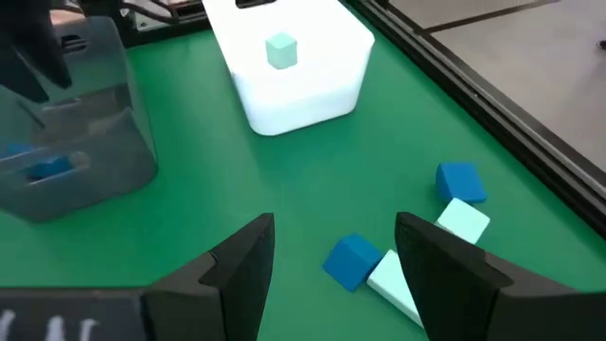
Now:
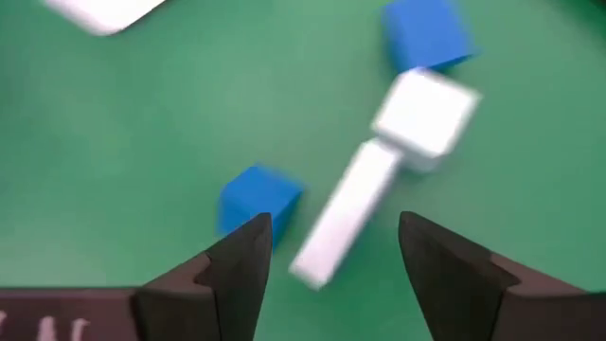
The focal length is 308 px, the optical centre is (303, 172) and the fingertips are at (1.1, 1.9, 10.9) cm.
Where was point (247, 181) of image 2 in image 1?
[352, 238]
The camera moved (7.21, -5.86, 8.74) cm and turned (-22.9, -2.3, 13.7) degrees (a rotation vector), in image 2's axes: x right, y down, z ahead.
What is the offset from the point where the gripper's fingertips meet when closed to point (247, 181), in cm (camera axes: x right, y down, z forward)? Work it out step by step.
Match in image 1: (352, 238)
Lens distortion: small
Without the rotation = (352, 238) rotated by (22.9, 2.3, -13.7) degrees = (364, 99)
Shift in x = 364 − 247 = 117 px
Pixels from centre = 364 − 303 = 61 px
Depth = (focal length × move right − pixels from centre × move ahead) ÷ shift = (308 × 7.21 − 61 × 8.74) ÷ 117 = (2220.68 − 533.14) ÷ 117 = 1687.54 ÷ 117 = 14.4 cm
Right of the camera = (x − centre x) × depth ÷ focal length = (247 − 303) × 14.4 ÷ 308 = -2.6 cm
Down from the camera = (y − centre y) × depth ÷ focal length = (181 − 172) × 14.4 ÷ 308 = 0.4 cm
From the fingertips = (right, down, depth) − fingertips = (-2.6, 0.4, 14.4) − (1.1, 1.9, 10.9) = (-3.7, -1.5, 3.5) cm
Is that point where the fingertips would close? no
